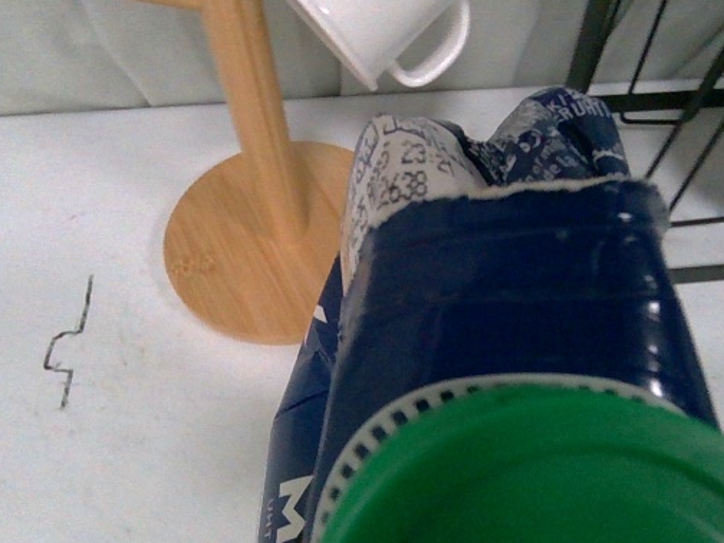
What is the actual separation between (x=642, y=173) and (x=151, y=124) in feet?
0.974

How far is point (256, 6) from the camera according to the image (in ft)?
0.622

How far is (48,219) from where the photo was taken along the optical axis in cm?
32.3

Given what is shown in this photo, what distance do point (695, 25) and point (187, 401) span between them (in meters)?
0.323

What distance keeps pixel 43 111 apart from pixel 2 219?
0.083 metres

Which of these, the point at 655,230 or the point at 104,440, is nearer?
the point at 655,230

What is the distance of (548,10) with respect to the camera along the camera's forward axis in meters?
0.307

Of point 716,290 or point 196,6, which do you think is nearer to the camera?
point 196,6

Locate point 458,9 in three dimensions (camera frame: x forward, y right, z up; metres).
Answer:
(0.228, 0.039, 0.105)

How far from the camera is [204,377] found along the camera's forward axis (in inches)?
10.36

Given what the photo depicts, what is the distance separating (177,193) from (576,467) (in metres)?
0.313

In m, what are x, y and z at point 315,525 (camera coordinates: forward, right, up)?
(0.060, -0.005, -0.027)

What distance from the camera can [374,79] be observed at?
0.209 metres

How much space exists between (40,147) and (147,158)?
2.77 inches

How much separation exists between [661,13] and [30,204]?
1.165 ft

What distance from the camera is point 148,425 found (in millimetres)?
251

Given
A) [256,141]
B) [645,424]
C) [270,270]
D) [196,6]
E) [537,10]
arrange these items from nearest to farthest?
1. [645,424]
2. [196,6]
3. [256,141]
4. [270,270]
5. [537,10]

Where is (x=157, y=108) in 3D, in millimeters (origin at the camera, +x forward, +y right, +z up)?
(362, -129, 103)

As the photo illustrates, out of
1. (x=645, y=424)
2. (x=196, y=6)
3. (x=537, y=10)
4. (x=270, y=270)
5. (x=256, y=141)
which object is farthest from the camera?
(x=537, y=10)

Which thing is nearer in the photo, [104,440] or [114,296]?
[104,440]

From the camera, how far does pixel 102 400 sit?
0.849 ft

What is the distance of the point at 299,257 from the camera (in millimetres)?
282

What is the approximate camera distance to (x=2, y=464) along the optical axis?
0.243 metres
